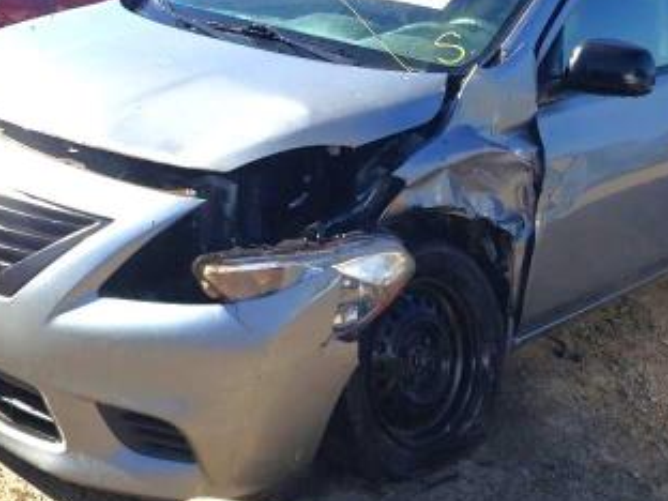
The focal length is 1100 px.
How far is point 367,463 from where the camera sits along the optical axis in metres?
3.13

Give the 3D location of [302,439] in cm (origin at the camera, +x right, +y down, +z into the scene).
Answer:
(-8, 50, 291)

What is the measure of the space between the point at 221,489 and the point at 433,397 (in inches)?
31.2

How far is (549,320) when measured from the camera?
383cm

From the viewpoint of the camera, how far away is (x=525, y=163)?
11.1 ft

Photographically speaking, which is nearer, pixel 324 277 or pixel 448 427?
pixel 324 277

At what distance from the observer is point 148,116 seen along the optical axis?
113 inches

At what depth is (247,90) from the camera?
3049mm

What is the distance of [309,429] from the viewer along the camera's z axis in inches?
114

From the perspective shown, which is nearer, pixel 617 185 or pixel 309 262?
pixel 309 262

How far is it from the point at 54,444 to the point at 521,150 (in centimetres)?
161

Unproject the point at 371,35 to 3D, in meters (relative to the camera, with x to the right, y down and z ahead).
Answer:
(0.12, -0.69, 3.54)

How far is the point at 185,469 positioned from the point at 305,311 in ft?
1.64

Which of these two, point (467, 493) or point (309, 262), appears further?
point (467, 493)

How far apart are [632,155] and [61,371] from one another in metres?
2.20

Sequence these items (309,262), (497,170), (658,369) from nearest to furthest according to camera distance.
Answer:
(309,262)
(497,170)
(658,369)

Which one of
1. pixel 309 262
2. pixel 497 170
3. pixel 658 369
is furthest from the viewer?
pixel 658 369

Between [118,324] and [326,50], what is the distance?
1.26m

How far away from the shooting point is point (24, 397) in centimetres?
288

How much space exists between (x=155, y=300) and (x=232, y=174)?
0.37 metres

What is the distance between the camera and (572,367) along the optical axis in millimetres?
4277

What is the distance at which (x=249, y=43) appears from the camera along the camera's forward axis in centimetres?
353

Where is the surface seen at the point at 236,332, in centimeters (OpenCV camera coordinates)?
(-23, 20, 265)
